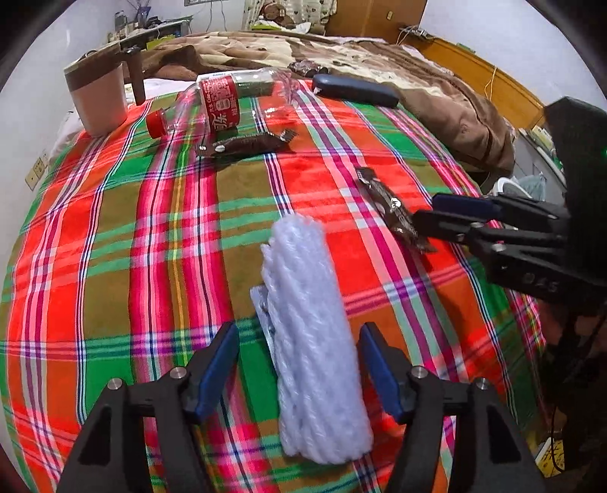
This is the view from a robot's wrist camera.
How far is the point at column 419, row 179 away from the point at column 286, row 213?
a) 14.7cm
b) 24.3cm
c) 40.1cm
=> a
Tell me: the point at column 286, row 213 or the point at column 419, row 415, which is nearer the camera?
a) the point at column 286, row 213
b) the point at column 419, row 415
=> b
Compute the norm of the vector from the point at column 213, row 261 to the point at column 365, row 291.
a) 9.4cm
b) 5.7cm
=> a
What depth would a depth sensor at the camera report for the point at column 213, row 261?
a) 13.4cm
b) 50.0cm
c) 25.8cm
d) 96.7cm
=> a
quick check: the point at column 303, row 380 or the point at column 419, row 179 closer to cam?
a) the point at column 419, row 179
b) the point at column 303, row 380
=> b
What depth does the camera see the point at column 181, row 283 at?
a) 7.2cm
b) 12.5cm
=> b
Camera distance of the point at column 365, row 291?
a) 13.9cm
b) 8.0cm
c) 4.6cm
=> a
